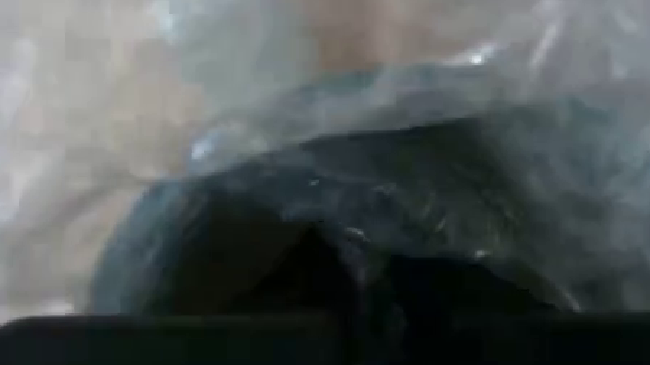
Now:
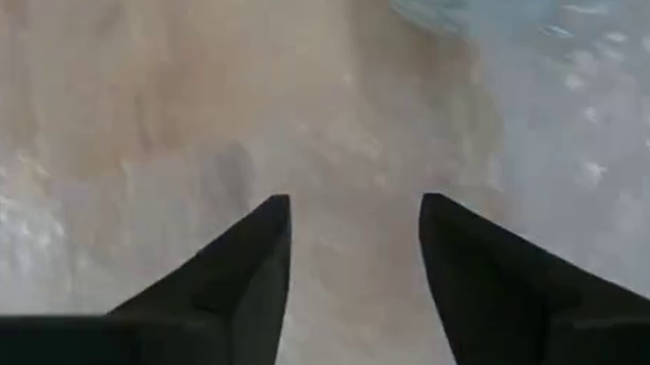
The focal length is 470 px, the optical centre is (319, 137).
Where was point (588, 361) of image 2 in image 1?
on the gripper
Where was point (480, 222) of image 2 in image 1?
on the gripper
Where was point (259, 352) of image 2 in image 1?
on the gripper
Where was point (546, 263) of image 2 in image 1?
on the gripper
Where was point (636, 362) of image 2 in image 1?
on the gripper
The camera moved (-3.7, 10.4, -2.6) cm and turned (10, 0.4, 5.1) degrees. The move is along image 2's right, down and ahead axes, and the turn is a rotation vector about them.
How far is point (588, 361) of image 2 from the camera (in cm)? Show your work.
Same point in image 1: it moves with the camera, so can't triangulate
Depth by eye ≈ 5.2 cm
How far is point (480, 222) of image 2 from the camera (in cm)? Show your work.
Same point in image 1: it moves with the camera, so can't triangulate
Depth by eye ≈ 8.9 cm
